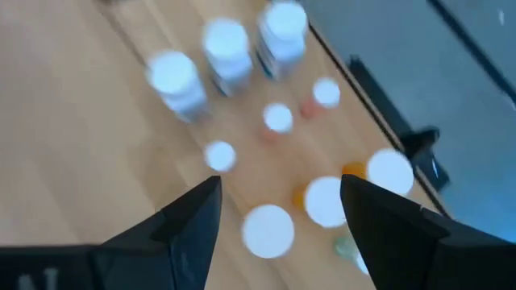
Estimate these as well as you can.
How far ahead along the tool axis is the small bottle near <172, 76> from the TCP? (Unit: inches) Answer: 5.2 in
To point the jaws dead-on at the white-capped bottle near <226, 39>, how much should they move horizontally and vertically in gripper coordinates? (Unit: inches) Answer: left by 1.5 in, up by 2.4 in
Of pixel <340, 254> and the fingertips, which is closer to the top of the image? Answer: the fingertips
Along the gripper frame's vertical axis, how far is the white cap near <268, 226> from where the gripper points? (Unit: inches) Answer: down by 3.5 in
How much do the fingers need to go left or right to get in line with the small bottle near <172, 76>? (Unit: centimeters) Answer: left by 8.2 cm
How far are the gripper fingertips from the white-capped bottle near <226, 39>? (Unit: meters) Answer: 0.168 m
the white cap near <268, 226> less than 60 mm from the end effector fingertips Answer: nope
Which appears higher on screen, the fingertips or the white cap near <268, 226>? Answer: the fingertips
